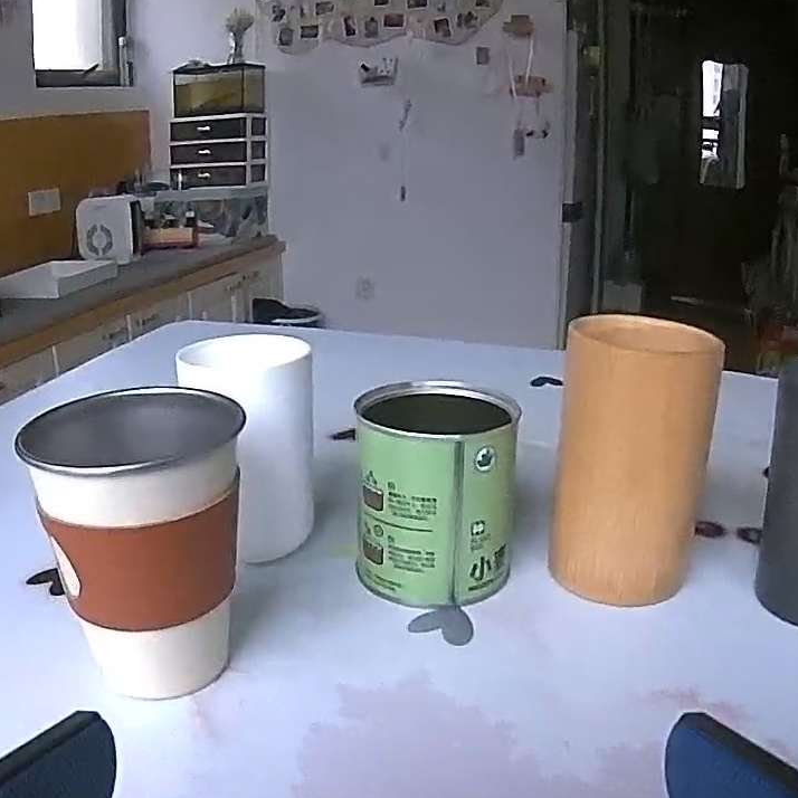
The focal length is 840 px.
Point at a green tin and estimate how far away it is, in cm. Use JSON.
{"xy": [440, 494], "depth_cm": 34.0}
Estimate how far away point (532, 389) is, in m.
0.639
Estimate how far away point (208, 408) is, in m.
0.303
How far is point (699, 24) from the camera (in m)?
3.670
